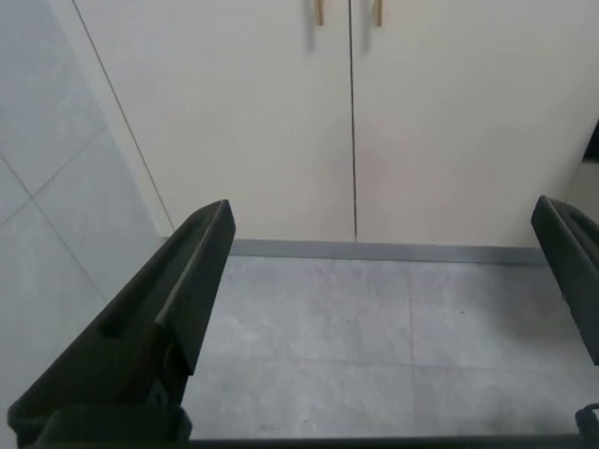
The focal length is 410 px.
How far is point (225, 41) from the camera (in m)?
0.631
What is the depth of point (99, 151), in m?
0.725
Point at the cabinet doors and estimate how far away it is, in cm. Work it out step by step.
Location: (357, 112)
Edges: (355, 122), (595, 122)
Apparent size = 595 - 355 = 240 px
Actual size ~ 41.4 cm
Distance = focal length * actual size / apparent size = 410 * 41.4 / 240 = 70.7 cm
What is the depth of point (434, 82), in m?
0.658
